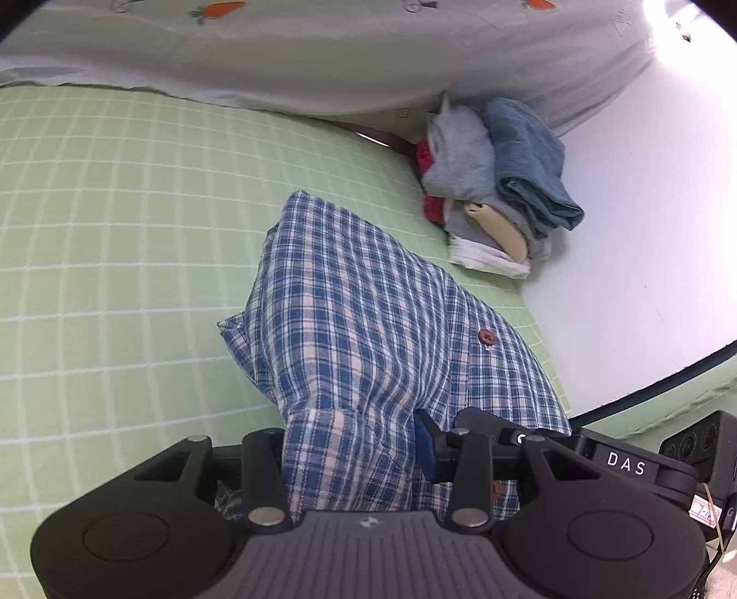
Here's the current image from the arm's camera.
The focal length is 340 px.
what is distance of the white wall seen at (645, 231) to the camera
0.525 m.
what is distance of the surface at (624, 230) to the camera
0.564 m.
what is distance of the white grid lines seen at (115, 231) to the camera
0.249 m.
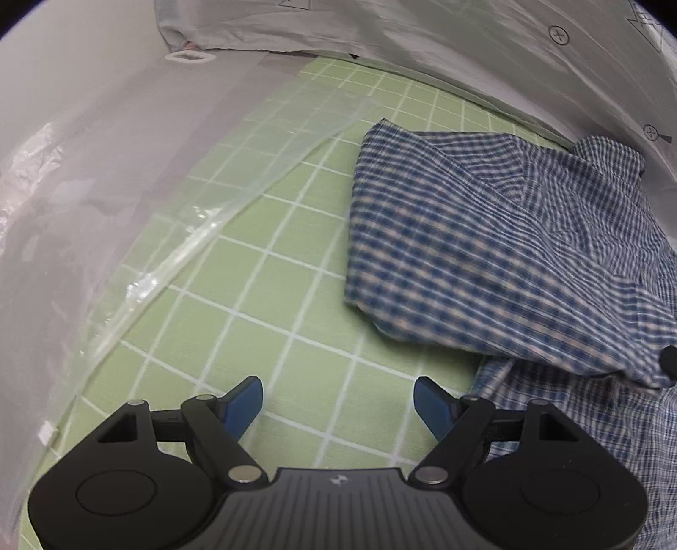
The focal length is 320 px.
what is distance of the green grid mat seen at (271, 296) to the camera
0.189 m.
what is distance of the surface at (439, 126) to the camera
0.295 m.
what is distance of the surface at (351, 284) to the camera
0.186 m.
